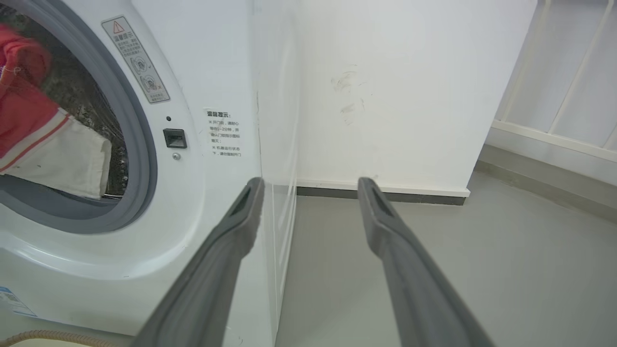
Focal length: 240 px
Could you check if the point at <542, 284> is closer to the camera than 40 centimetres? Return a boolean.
false
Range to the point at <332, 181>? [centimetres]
97.3
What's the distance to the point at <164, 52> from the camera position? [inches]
8.1
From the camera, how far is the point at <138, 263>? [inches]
14.8
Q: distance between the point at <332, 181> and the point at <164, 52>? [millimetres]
814
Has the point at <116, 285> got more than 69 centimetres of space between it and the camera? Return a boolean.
false
